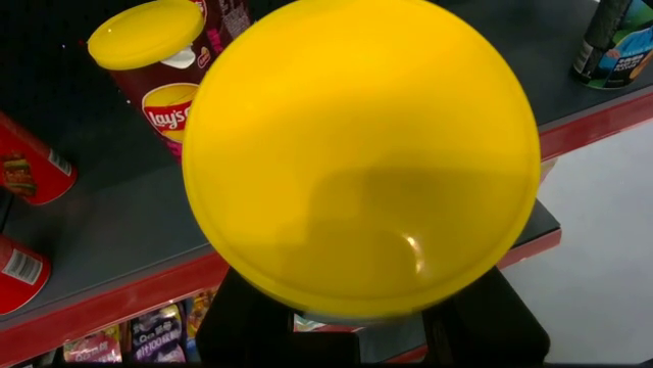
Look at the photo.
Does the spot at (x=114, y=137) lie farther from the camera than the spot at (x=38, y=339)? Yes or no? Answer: Yes.
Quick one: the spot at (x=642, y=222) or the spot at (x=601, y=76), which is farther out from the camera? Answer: The spot at (x=642, y=222).
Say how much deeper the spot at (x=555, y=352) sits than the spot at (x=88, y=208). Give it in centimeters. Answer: Approximately 64.8 centimetres.
